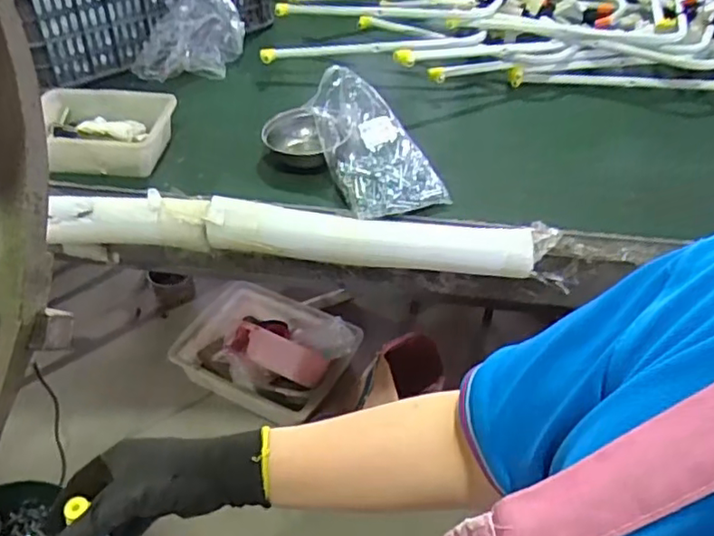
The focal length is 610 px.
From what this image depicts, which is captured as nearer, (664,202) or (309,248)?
(309,248)

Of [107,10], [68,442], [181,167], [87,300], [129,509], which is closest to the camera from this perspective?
[129,509]

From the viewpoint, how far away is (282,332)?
1.858m

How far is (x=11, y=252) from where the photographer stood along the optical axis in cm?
28.8

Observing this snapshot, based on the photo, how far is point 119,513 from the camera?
0.404 m

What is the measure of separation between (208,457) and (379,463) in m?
0.125

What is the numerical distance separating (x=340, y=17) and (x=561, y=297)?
91.9cm

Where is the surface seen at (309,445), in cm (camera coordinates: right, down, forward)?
(-3.3, 12.6, 42.1)

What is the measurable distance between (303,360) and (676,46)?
116.3 cm

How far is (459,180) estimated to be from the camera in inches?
41.91

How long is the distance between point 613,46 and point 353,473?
48.80 inches

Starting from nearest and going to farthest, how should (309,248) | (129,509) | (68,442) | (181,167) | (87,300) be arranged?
(129,509) < (309,248) < (181,167) < (68,442) < (87,300)

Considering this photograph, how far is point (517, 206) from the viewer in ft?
3.475

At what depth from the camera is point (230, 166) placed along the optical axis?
108.3 cm

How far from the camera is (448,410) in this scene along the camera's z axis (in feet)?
1.381

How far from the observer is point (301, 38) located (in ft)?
5.177

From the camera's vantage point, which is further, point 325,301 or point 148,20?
point 325,301

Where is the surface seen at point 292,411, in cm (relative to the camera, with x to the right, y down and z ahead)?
(-17.8, 39.6, 164.3)

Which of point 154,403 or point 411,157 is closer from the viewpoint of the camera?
point 411,157

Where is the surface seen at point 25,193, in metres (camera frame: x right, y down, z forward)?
(-0.156, -0.035, 0.287)

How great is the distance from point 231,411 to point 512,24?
4.145 feet

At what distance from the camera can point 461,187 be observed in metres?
1.048

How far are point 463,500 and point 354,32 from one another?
1.346 meters
